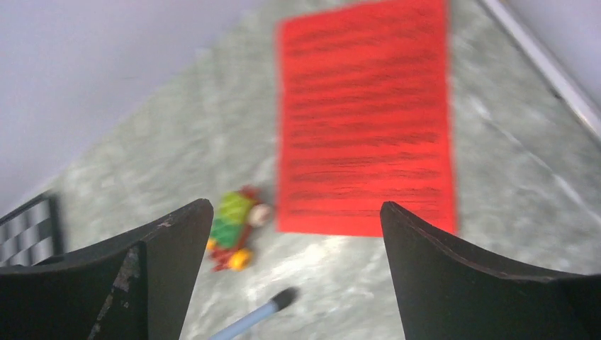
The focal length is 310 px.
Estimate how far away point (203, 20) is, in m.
0.440
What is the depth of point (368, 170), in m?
0.360
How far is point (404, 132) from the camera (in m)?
0.349
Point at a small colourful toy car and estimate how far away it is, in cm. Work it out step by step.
Position in the image: (243, 214)
Edges: (218, 270), (254, 188)
Size in pixels = sqrt((254 - 218)^2 + (270 - 188)^2) = 90 px
Real size: about 12.0 cm
Depth = focal length * real size / size in pixels = 310 * 12.0 / 90 = 41.3 cm
